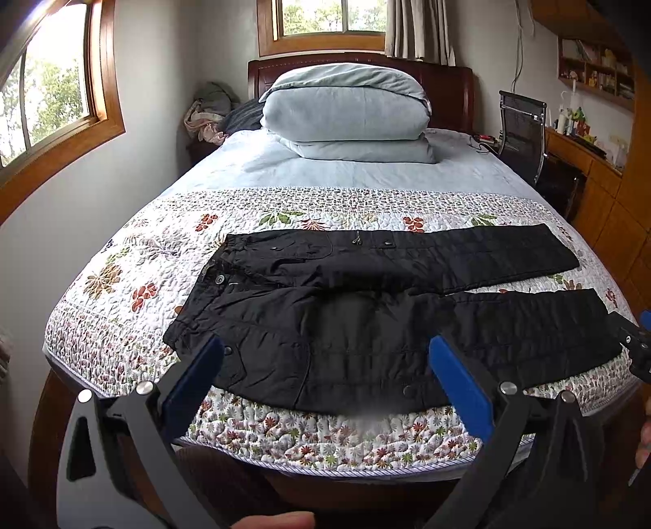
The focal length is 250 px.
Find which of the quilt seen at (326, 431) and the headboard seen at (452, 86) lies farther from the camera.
the headboard
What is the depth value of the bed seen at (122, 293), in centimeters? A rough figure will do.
about 43 cm
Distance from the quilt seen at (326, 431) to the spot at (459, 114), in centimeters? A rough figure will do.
about 225 cm
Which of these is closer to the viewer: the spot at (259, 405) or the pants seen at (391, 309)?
the spot at (259, 405)
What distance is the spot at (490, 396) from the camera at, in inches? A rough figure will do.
about 3 in
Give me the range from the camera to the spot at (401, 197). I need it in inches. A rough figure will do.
about 30 in
